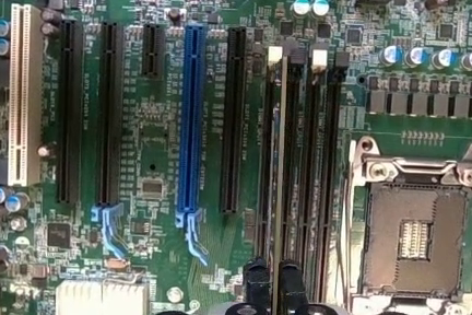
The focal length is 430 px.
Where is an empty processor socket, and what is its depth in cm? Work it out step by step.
Position in the image: (416, 235)
Edge pixels: (411, 296), (419, 185)
Size in pixels = √((419 - 411)² + (296 - 185)²) = 111 px
Actual size ≈ 5.7 cm
Distance from the camera = focal length · actual size / size in pixels = 430 · 5.7 / 111 = 22.1 cm
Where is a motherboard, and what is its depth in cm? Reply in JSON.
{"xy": [150, 162], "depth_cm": 21.9}
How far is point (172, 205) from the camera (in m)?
0.220
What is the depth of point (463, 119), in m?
0.215
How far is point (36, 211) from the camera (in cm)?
22.1
